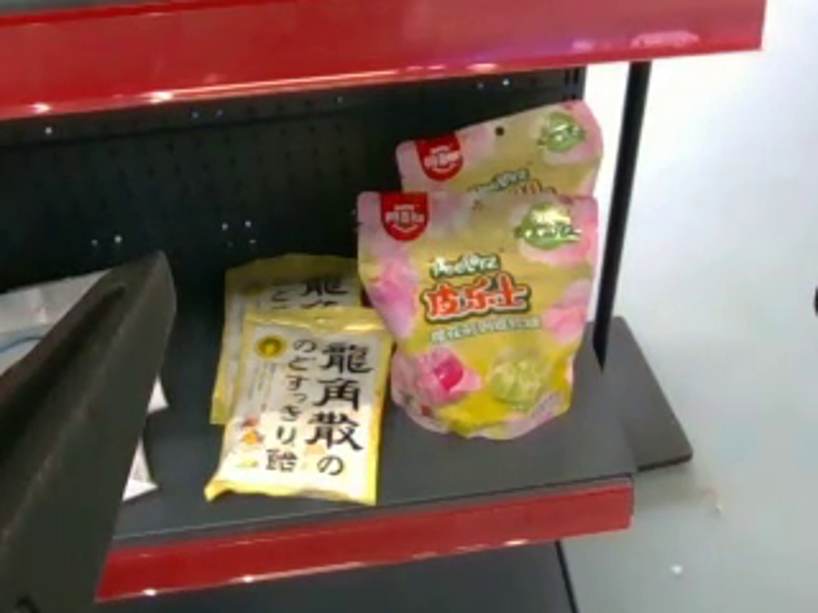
Operator: How much jaw opening does the yellow bag at (308, 415) require? Roughly is fine.
Robot: 0.12 meters
Operator: What's the distance from my viewpoint to the yellow bag at (308, 415)? Roughly is fine.
Robot: 0.69 meters
